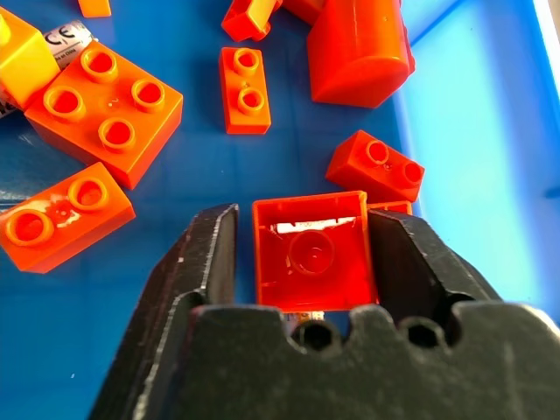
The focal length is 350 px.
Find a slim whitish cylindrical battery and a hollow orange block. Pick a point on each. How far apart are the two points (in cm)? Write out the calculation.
Slim whitish cylindrical battery: pixel (66, 39), depth: about 10.3 cm
Hollow orange block: pixel (108, 113), depth: about 9.7 cm
Gap in the image plane: about 2.9 cm
Depth gap = 10.3 - 9.7 = 0.6 cm
Distance = sqrt(gap in the image plane^2 + depth gap^2) = sqrt(2.9^2 + 0.6^2) = 3.0 cm
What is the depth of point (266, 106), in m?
0.120
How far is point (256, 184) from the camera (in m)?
0.122
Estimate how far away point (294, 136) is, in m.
0.131
